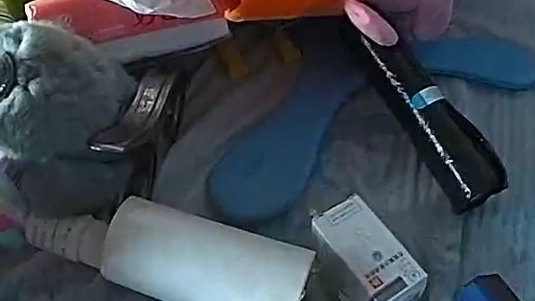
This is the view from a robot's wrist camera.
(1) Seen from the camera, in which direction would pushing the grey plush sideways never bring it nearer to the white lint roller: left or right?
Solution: left
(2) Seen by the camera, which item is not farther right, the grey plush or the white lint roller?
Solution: the grey plush
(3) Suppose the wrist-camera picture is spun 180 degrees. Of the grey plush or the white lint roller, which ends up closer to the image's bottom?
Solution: the grey plush
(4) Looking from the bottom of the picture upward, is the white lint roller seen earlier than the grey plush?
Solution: yes
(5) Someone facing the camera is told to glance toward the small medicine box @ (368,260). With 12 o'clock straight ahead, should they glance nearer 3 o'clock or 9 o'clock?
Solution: 9 o'clock
